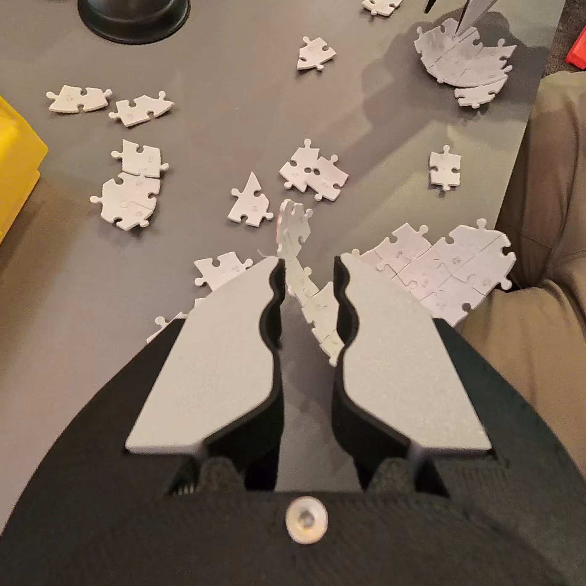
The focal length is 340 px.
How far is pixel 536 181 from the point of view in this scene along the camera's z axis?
329mm

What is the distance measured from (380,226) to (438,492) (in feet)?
0.70

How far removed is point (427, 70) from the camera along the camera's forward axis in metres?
0.28

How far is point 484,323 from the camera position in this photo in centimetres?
29.4

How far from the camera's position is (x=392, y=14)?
0.31 metres

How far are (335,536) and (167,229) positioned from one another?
0.23m

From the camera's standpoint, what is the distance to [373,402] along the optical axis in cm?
7.0

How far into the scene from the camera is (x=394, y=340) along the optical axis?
85 mm

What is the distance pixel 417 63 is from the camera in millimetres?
294

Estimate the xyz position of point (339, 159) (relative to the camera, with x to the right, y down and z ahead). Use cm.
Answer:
(3.8, -10.7, 26.3)

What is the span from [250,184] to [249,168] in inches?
0.63

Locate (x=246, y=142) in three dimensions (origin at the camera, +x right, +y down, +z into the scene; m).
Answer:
(-0.035, -0.119, 0.264)

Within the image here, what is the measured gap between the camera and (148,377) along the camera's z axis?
0.257 ft

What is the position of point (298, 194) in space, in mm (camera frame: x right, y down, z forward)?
(5, -75, 253)

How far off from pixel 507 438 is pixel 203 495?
0.181 feet

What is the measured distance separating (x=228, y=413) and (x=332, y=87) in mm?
296

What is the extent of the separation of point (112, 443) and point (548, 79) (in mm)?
529

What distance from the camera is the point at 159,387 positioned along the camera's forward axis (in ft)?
0.25
